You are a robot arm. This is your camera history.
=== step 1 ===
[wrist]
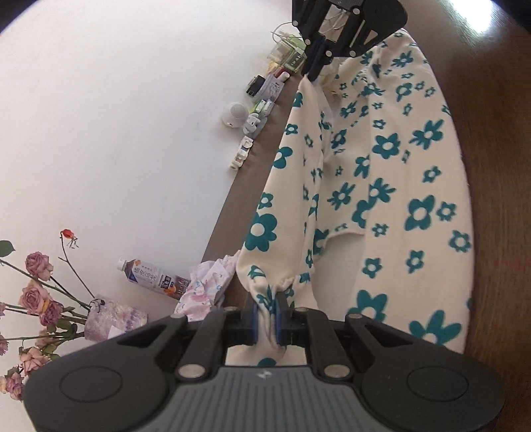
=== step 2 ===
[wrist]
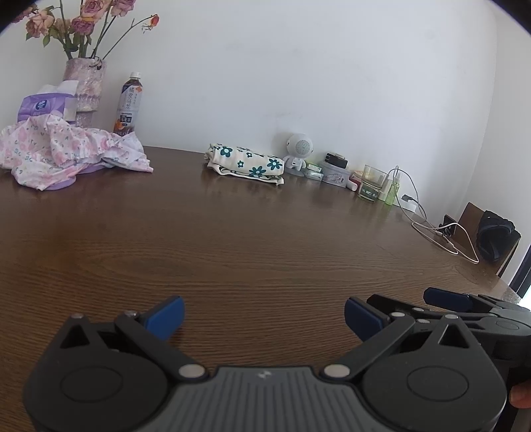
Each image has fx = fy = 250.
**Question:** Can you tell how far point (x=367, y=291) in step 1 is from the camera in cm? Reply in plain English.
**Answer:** The distance between the lens and point (x=367, y=291) in step 1 is 15.5 cm.

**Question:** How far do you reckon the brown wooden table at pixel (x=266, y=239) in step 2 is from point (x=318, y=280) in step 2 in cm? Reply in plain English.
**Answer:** From the brown wooden table at pixel (x=266, y=239) in step 2 to point (x=318, y=280) in step 2 it is 8.5 cm.

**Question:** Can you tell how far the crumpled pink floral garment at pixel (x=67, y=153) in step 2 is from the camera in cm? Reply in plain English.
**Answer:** The depth of the crumpled pink floral garment at pixel (x=67, y=153) in step 2 is 28.0 cm.

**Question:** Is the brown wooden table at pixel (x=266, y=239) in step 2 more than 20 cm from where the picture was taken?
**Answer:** yes

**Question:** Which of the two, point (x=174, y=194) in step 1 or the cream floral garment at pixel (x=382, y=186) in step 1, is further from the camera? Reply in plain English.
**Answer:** Between point (x=174, y=194) in step 1 and the cream floral garment at pixel (x=382, y=186) in step 1, the more distant from the lens is point (x=174, y=194) in step 1.

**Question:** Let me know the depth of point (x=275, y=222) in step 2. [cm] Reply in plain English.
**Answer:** Point (x=275, y=222) in step 2 lies at roughly 36.0 cm from the camera.

